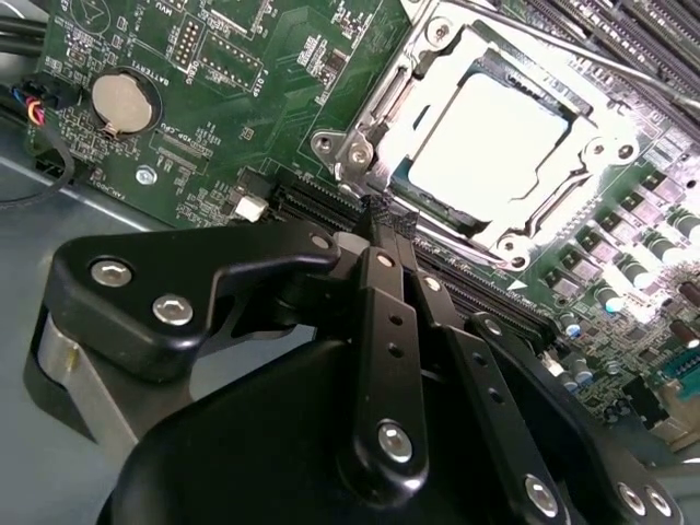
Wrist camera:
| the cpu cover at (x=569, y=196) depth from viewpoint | 16.0 cm. |
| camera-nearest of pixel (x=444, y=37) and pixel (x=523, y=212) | Pixel (x=444, y=37). |
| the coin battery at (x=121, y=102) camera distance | 14.6 cm. |
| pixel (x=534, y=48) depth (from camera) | 13.7 cm. |
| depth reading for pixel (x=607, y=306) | 18.3 cm. |
